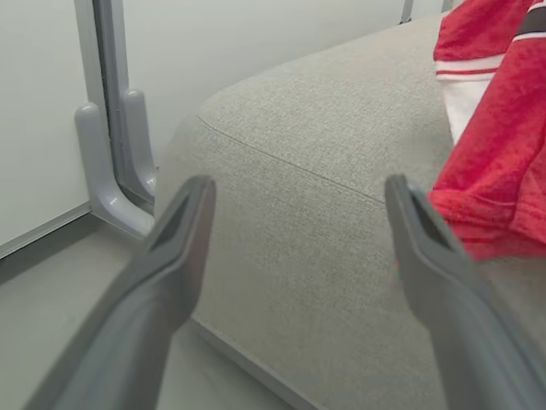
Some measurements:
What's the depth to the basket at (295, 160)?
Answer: I don't see any basket in this image.
